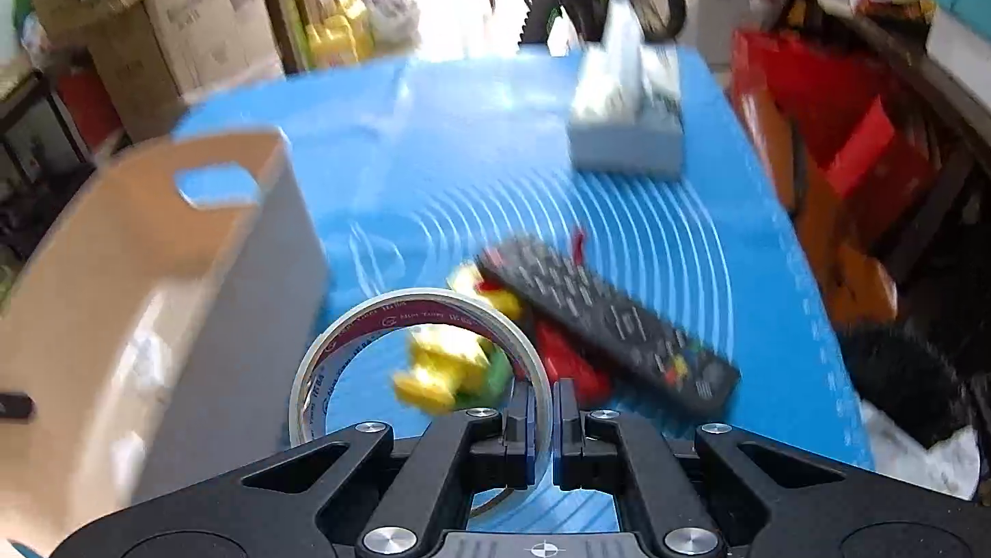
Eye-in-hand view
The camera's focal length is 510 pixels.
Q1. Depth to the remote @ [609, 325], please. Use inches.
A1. 10.8 in

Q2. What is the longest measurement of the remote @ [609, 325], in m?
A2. 0.161 m

